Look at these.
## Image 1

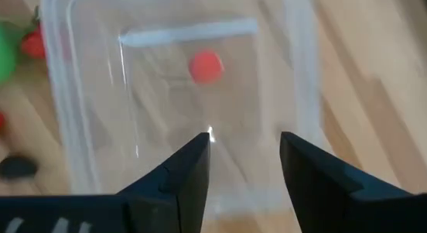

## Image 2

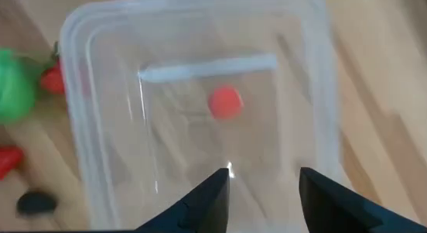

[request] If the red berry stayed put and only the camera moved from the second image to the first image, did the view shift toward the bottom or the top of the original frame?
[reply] The bottom.
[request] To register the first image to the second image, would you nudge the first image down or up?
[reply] Down.
